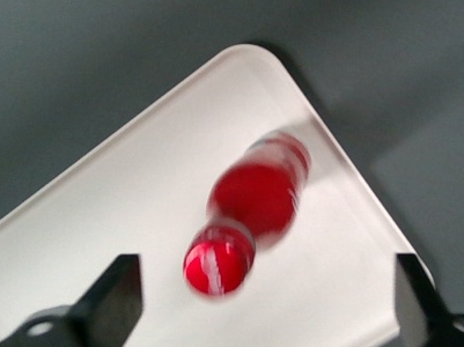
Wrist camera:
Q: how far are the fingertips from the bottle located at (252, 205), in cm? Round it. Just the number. 8
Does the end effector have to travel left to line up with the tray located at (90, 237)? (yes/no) yes
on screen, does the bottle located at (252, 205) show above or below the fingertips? above
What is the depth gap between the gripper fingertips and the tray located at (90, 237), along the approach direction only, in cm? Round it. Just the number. 22
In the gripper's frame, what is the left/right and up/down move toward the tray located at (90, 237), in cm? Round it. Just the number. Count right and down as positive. [-16, 8]
